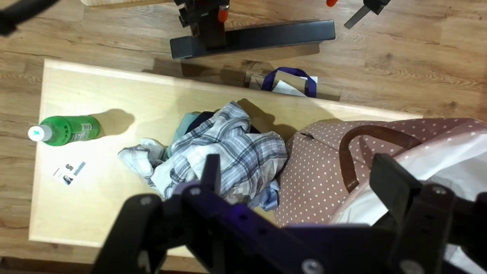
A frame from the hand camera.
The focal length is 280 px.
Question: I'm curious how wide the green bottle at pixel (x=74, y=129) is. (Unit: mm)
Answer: 65

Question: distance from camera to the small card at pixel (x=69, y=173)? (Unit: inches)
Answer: 30.3

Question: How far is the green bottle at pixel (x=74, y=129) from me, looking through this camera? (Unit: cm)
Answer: 63.3

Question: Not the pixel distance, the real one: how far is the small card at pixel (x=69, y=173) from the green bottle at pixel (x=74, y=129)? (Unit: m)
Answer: 0.203

